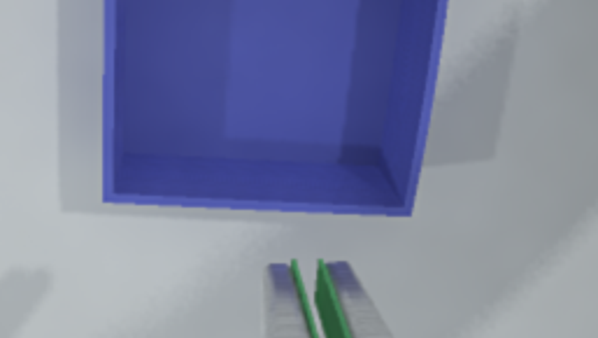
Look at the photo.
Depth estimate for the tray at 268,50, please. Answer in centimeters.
I'd say 27.2 centimeters.

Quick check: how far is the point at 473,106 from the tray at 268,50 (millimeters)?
98 millimeters

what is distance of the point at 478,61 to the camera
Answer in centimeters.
The point at 478,61 sits about 29.1 centimeters away.

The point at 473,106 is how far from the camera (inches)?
11.8 inches, roughly.

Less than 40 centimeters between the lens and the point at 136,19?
yes

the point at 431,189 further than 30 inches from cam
no

